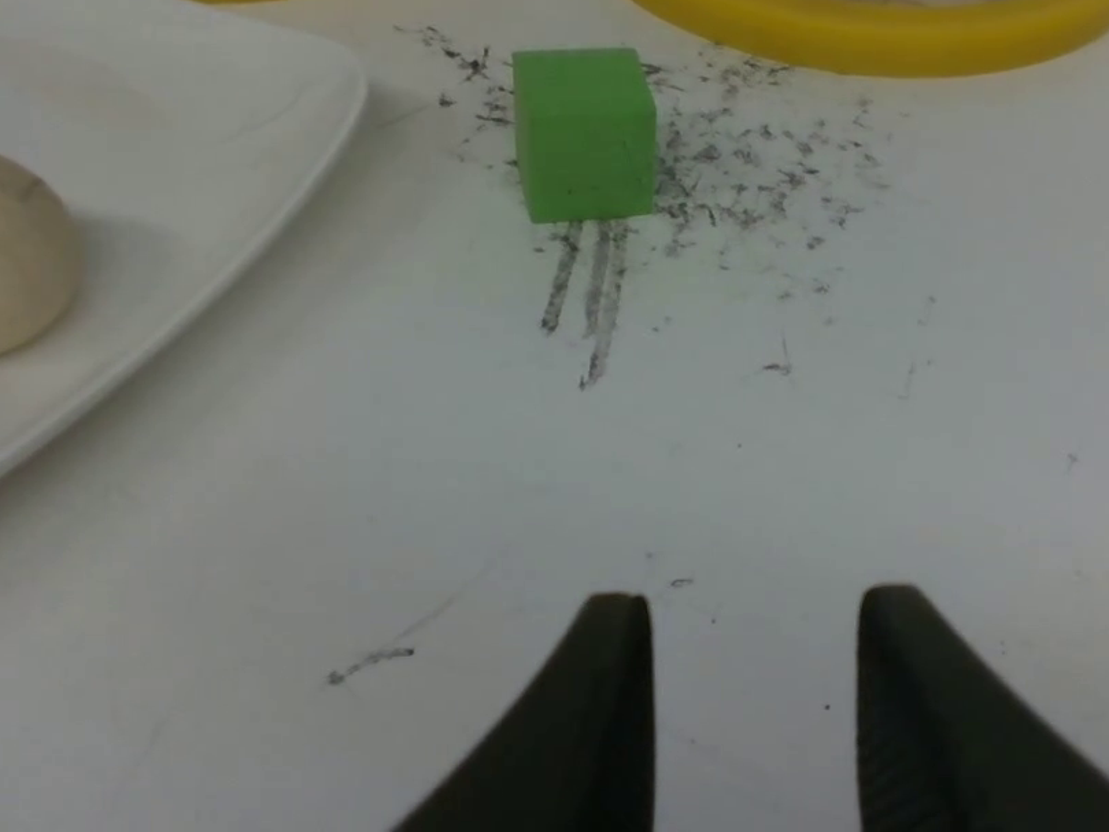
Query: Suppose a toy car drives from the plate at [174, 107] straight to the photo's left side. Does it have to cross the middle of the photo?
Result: no
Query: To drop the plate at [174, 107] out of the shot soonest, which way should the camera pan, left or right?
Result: right
